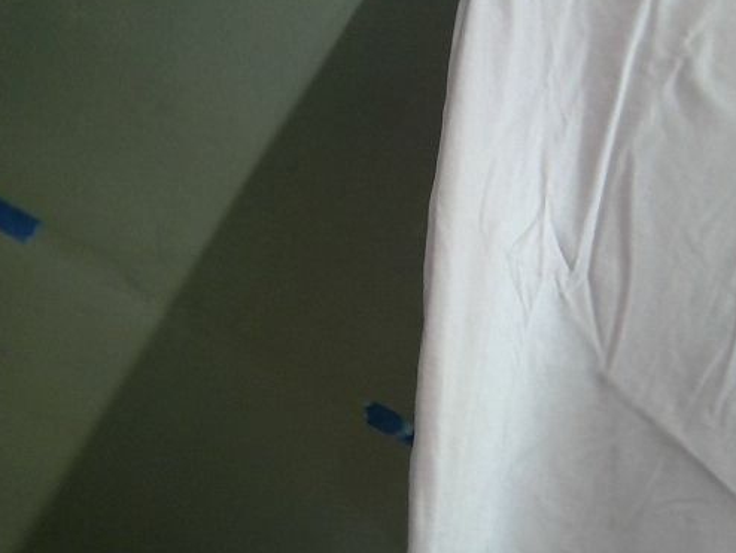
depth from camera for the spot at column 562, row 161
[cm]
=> 28.6 cm
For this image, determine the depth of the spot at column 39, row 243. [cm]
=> 26.7 cm
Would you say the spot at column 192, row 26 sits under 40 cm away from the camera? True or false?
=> true
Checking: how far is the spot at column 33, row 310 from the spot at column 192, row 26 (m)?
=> 0.128 m
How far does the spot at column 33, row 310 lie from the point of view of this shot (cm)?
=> 26.9 cm
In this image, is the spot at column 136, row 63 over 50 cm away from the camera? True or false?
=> false
